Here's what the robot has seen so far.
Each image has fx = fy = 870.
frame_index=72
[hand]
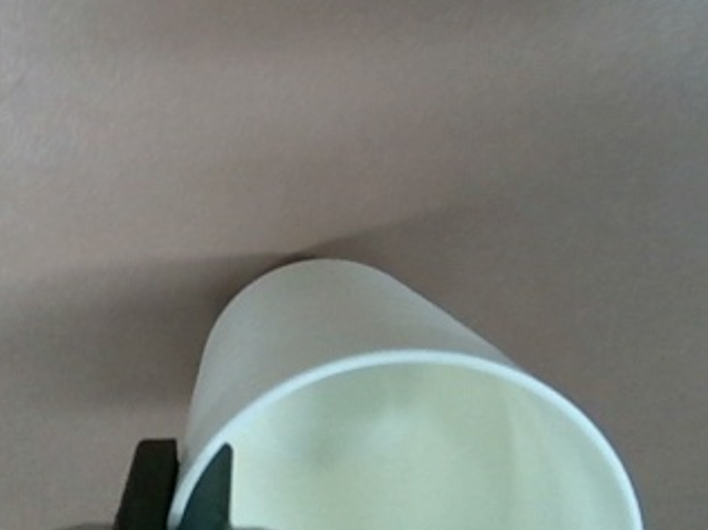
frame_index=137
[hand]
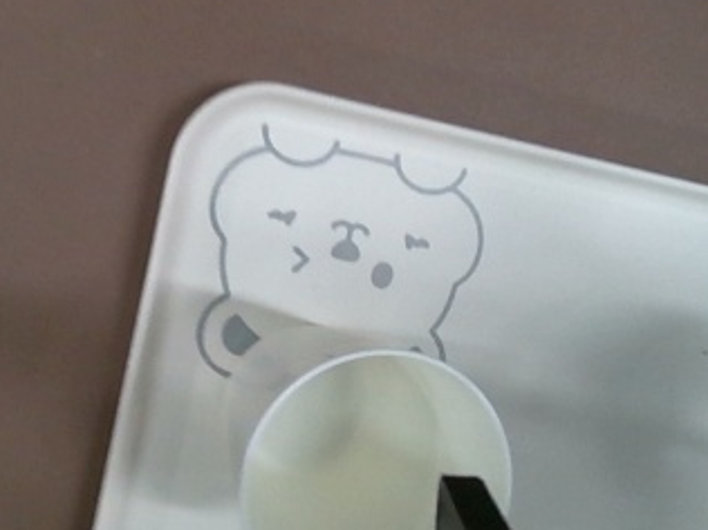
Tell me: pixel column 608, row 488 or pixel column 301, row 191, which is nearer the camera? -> Pixel column 301, row 191.
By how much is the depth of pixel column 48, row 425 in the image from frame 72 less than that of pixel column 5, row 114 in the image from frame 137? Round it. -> 6 centimetres.
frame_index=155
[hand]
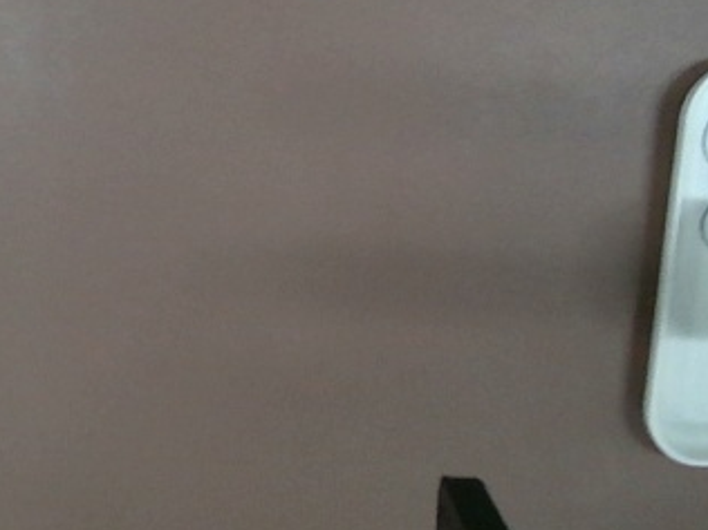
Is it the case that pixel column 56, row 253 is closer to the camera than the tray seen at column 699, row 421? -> Yes.
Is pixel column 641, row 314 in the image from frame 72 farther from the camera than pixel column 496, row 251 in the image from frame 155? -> No.
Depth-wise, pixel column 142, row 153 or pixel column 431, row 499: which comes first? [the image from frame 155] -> Pixel column 142, row 153.
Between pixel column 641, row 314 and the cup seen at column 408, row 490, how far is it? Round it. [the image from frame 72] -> Approx. 8 centimetres.
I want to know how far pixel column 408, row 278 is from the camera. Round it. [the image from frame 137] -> Approx. 32 centimetres.
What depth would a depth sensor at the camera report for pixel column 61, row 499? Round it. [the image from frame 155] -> Approx. 47 centimetres.
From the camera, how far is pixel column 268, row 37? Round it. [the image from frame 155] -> Approx. 43 centimetres.
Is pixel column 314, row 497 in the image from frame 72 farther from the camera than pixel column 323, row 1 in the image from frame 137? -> No.
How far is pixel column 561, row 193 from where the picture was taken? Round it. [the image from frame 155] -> Approx. 47 centimetres.
